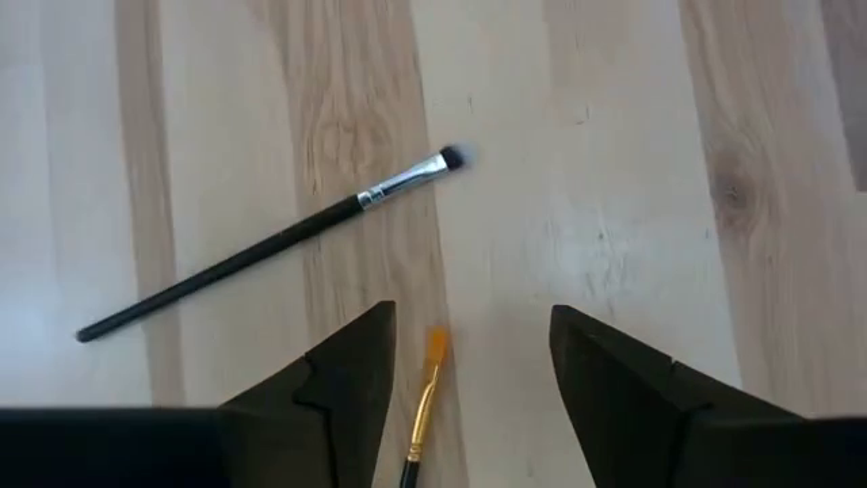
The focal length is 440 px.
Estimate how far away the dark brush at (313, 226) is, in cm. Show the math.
Actual span ~ 14.3 cm
Opposite edges: (82, 342), (469, 149)
Span in pixels = sqrt((469 - 82)**2 + (342 - 149)**2) = 432 px
Depth = focal length * actual span / span in pixels = 440 * 14.3 / 432 = 14.6 cm
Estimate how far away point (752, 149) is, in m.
0.137
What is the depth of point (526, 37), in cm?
14.4
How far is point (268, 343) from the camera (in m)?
0.142
